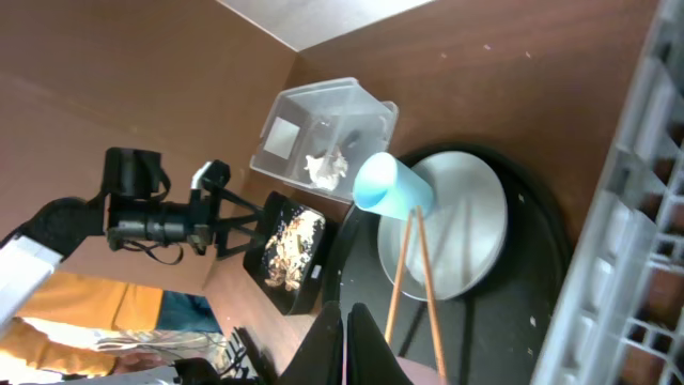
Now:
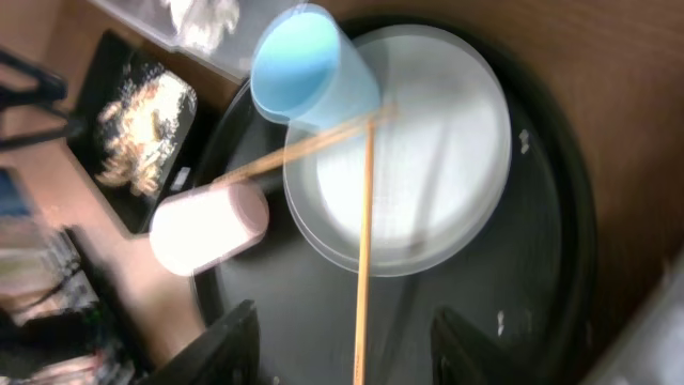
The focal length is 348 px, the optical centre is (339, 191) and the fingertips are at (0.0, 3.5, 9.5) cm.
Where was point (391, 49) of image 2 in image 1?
[435, 168]
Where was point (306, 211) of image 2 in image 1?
[395, 272]
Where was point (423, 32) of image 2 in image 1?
[450, 155]
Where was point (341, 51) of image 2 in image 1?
[397, 172]
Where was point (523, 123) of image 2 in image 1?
[521, 193]
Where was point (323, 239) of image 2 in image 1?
[406, 289]
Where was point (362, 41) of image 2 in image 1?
[416, 166]
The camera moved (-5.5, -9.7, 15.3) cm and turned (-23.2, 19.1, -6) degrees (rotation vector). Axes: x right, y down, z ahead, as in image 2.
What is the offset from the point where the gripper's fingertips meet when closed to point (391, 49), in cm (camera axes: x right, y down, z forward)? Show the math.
Match in image 1: (435, 168)
Lens distortion: small
Without the rotation = (435, 168) rotated by (23.2, -19.1, 6) degrees = (329, 22)
Shift in x = 329 - 391 = -62 px
Pixels from centre = 329 - 339 = -10 px
Depth = (focal length * move right - pixels from centre * move ahead) / shift = (348 * (-5.5) - (-10) * 15.3) / (-62) = (-1914 - (-153)) / (-62) = -1761 / (-62) = 28.4 cm
Right of the camera = (x - centre x) * depth / focal length = (391 - 339) * 28.4 / 348 = 4.2 cm
Down from the camera = (y - centre y) * depth / focal length = (49 - 191) * 28.4 / 348 = -11.6 cm
From the fingertips = (right, down, depth) - fingertips = (4.2, -11.6, 28.4) - (0.0, 3.5, 9.5) = (4.2, -15.1, 18.9) cm
Would closing now pinch that exact spot? no
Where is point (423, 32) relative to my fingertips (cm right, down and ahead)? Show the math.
Match in image 1: (450, 155)
Lens distortion: small
Without the rotation = (450, 155) rotated by (23.2, -19.1, 6) degrees = (346, 10)
Shift in x = 346 - 423 = -77 px
Pixels from centre = 346 - 339 = 7 px
Depth = (focal length * move right - pixels from centre * move ahead) / shift = (348 * (-5.5) - 7 * 15.3) / (-77) = (-1914 - 107.1) / (-77) = -2021.1 / (-77) = 26.2 cm
Right of the camera = (x - centre x) * depth / focal length = (423 - 339) * 26.2 / 348 = 6.3 cm
Down from the camera = (y - centre y) * depth / focal length = (32 - 191) * 26.2 / 348 = -12.0 cm
From the fingertips = (right, down, depth) - fingertips = (6.3, -12.0, 26.2) - (0.0, 3.5, 9.5) = (6.3, -15.5, 16.7) cm
Would closing now pinch that exact spot? no
